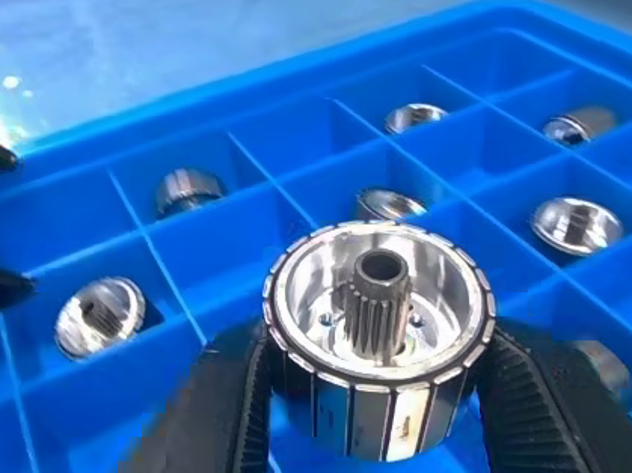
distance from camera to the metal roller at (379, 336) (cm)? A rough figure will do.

9 centimetres.

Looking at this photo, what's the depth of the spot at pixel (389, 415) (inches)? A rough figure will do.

3 inches.

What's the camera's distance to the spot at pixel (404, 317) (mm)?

90 millimetres.

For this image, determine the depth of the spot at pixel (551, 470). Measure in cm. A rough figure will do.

7 centimetres.

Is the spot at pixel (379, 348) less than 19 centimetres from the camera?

Yes.

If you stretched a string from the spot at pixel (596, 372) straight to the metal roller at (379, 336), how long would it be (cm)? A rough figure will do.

3 centimetres.

